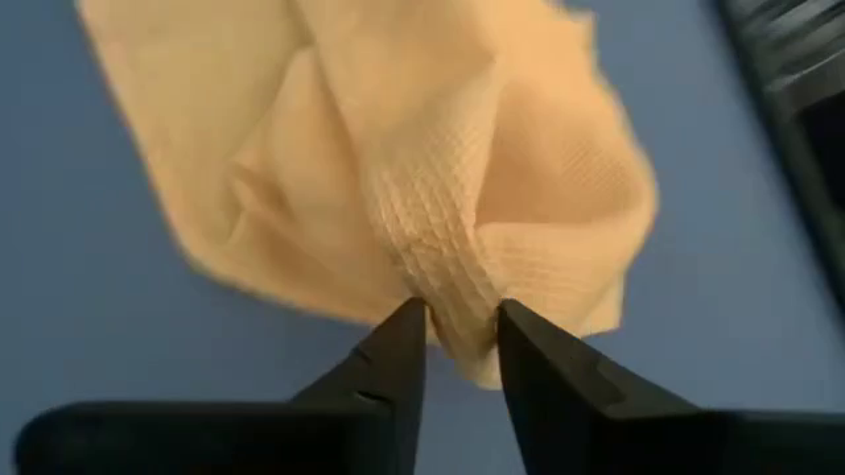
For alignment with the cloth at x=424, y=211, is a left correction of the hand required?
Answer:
Yes.
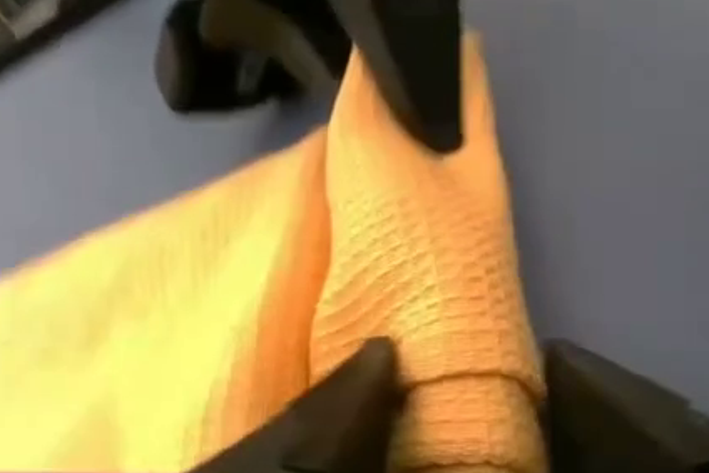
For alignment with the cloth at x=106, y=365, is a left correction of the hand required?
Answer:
Yes.
